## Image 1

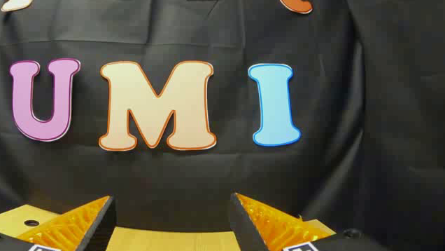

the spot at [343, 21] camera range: 80 centimeters
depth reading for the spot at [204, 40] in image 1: 69 centimeters
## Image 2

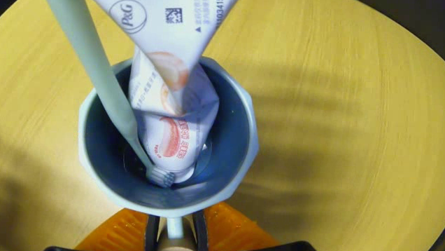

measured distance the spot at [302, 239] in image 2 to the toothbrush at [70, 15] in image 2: 25 centimeters
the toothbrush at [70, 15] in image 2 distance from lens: 5 centimeters
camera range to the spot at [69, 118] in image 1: 56 centimeters
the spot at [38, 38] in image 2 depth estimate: 22 centimeters
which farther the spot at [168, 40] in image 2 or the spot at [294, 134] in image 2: the spot at [294, 134] in image 2
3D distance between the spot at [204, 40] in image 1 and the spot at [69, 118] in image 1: 52 centimeters
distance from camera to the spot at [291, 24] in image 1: 76 centimeters
